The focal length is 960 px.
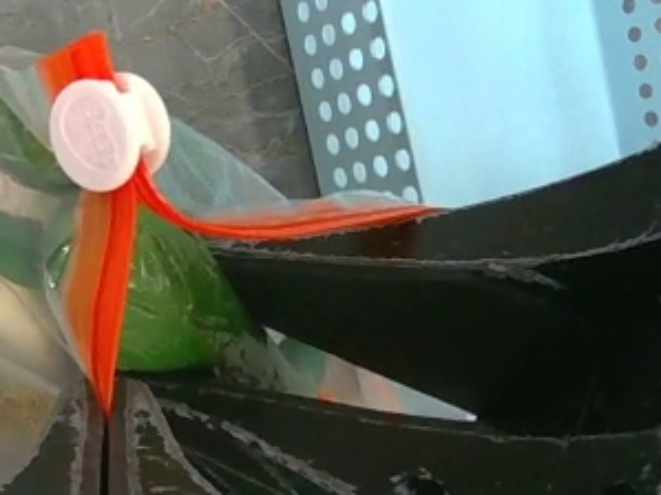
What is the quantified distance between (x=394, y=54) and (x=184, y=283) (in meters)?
0.22

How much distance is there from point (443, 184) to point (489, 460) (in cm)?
35.4

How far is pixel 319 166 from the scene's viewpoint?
1.448 feet

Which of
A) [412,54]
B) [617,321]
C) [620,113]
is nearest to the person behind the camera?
[617,321]

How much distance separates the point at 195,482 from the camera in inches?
3.97

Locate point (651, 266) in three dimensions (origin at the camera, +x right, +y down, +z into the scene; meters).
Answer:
(0.044, 0.003, 0.149)

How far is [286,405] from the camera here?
168mm

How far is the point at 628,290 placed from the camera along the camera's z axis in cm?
15.4

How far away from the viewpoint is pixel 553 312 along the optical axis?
0.16 m

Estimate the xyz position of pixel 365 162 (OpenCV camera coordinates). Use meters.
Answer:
(0.012, -0.034, 0.404)

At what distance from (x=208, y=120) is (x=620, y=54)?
0.778ft

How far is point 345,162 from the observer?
1.375 feet

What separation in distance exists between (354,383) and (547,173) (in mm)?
358

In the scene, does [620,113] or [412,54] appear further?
[620,113]

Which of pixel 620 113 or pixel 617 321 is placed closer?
pixel 617 321

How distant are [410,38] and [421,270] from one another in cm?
33.5

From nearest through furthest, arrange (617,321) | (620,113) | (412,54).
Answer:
(617,321), (412,54), (620,113)

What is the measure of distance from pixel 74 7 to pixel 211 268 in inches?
9.92

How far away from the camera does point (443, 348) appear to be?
0.17m

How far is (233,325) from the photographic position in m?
0.18

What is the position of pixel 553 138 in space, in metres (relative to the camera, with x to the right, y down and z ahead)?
(0.111, -0.056, 0.530)

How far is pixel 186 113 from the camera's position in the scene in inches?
16.42
